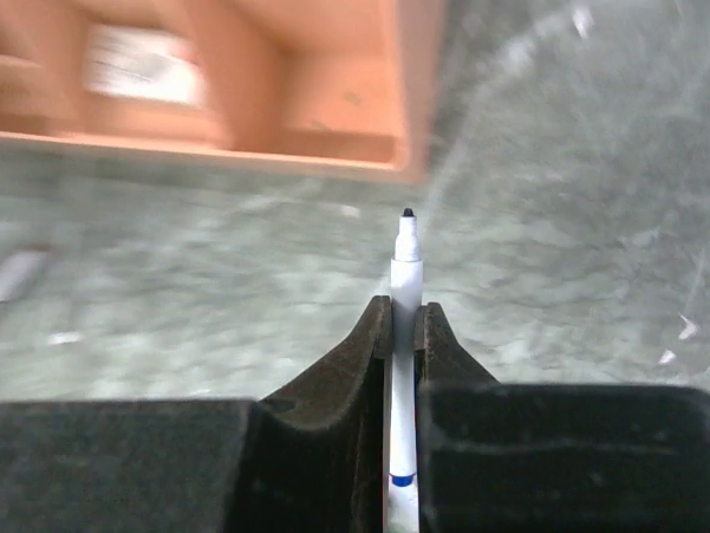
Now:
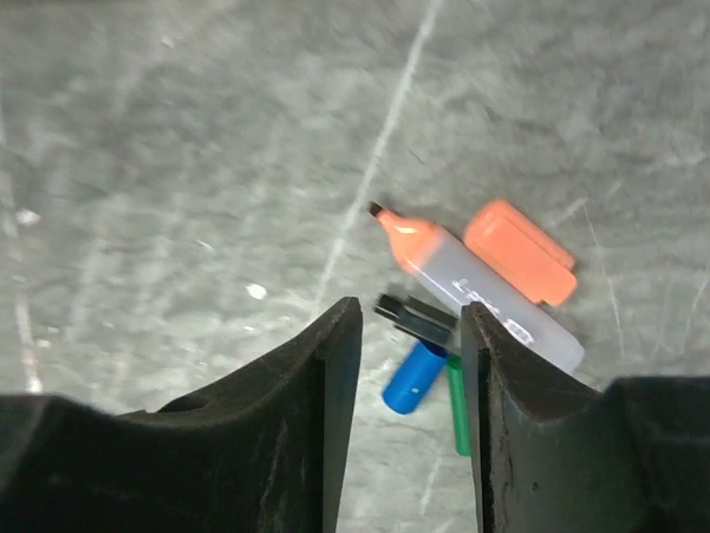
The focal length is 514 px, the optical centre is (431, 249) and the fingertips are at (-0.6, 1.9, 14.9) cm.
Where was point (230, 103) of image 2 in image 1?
[244, 280]
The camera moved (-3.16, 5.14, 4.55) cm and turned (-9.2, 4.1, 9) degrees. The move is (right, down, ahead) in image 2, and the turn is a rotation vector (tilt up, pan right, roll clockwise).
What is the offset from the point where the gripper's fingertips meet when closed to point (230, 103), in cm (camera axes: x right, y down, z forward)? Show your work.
Same point in image 1: (244, 280)
Lens distortion: small
Corrected for the turn = (244, 280) rotated by (9.2, -4.1, -9) degrees = (202, 230)
Parallax in y = 230 − 103 = 127 px
Pixels from centre = 230 − 249 = -19 px
Depth = (focal length × move down − pixels from centre × move ahead) / parallax = (514 × 5.14 − (-19) × 4.55) / 127 = (2641.96 − (-86.45)) / 127 = 2728.41 / 127 = 21.5 cm
Right of the camera = (x − centre x) × depth / focal length = (230 − 431) × 21.5 / 514 = -8.4 cm
Down from the camera = (y − centre y) × depth / focal length = (103 − 249) × 21.5 / 514 = -6.1 cm
Offset = (right, down, depth) − fingertips = (-8.4, -6.1, 21.5) − (-0.6, 1.9, 14.9) = (-7.8, -8.0, 6.6) cm
Is that point where the fingertips would close? no
